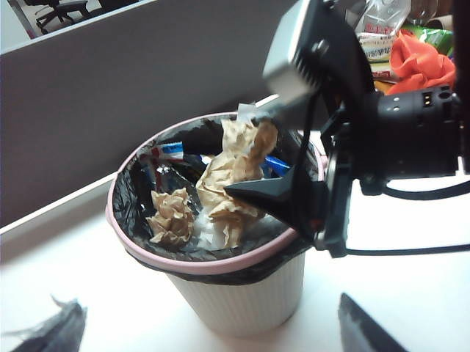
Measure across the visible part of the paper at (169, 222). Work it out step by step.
True span ~ 5.2 cm
Edge pixels: (167, 193), (172, 244)
Apparent span = sqrt((172 - 167)**2 + (244 - 193)**2) = 51 px
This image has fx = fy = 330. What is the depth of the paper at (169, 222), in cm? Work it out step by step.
Depth = focal length * true span / apparent span = 330 * 5.2 / 51 = 33.6 cm
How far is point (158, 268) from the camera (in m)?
0.322
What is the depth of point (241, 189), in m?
0.265
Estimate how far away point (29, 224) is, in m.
0.770
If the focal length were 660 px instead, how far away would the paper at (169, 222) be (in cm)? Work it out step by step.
Depth = focal length * true span / apparent span = 660 * 5.2 / 51 = 67.3 cm
